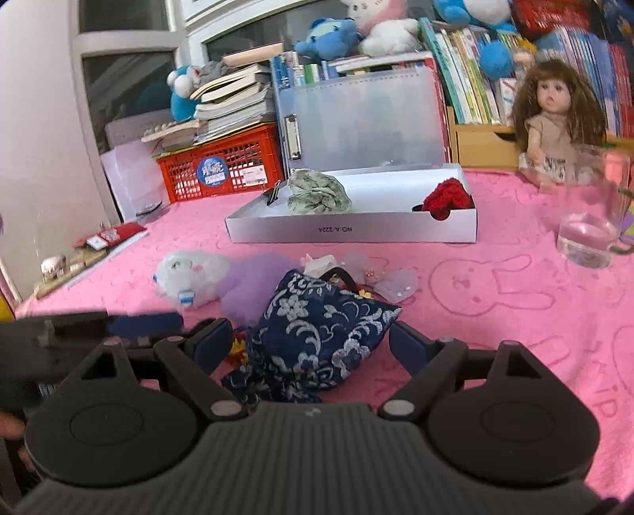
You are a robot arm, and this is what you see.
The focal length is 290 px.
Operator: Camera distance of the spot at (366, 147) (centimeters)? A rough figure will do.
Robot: It's roughly 56cm from the lens.
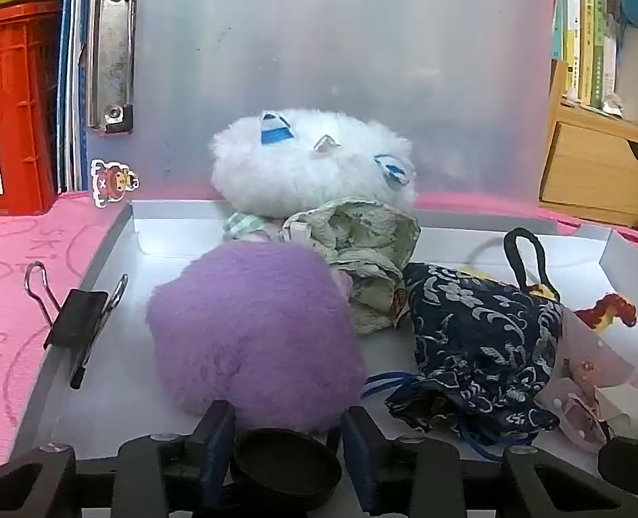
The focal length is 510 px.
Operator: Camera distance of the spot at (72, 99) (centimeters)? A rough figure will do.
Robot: It's roughly 30cm from the lens.
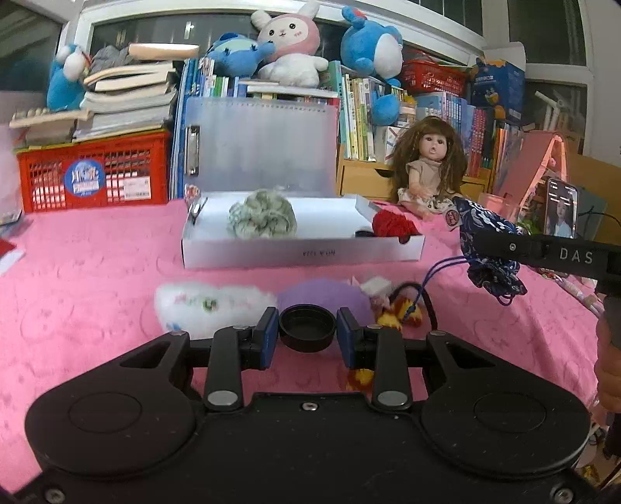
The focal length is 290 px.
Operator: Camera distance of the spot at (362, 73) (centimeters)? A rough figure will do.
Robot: It's roughly 63cm from the lens.
